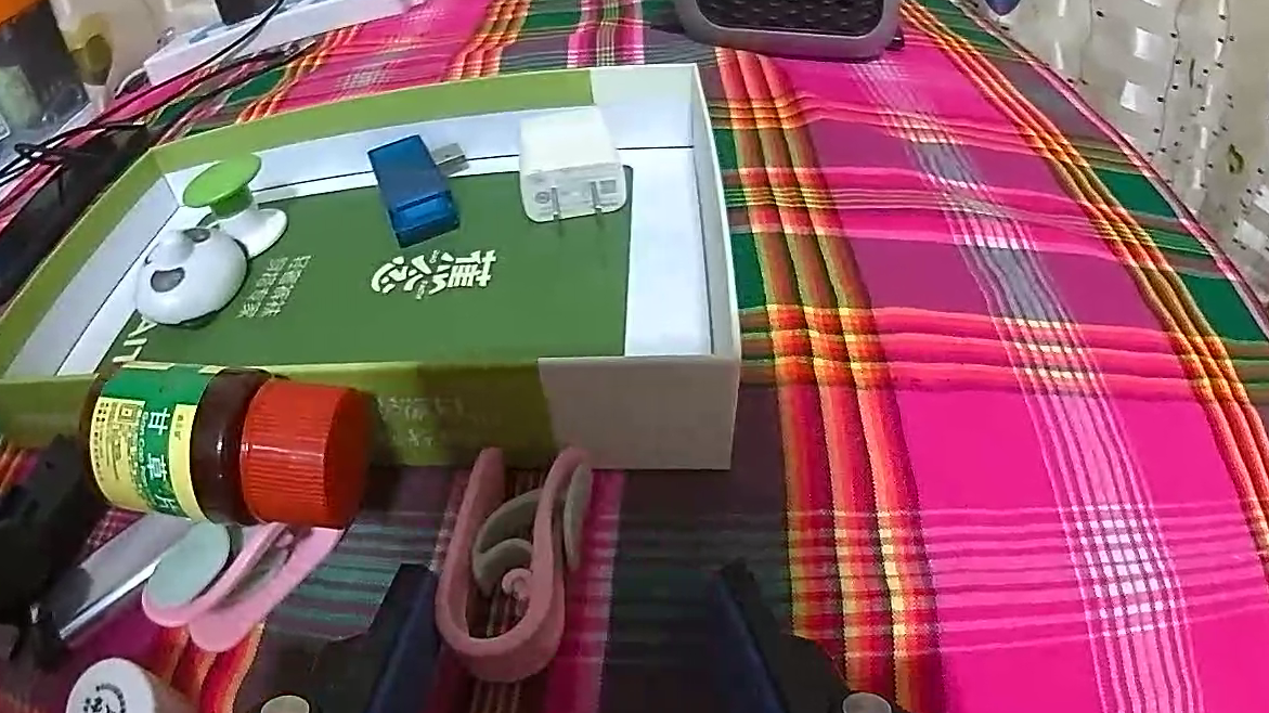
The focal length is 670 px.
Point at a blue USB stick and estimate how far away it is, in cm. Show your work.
Pixel: (413, 188)
Opposite edges: (382, 200), (446, 178)
Size in the image = √((446 − 382)² + (200 − 178)²) = 68 px
Physical size ≈ 2.2 cm
Distance from the camera = focal length × physical size ÷ size in the image = 670 × 2.2 ÷ 68 = 21.7 cm
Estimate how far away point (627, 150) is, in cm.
23.3
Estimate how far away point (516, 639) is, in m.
0.12
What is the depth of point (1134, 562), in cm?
11.1
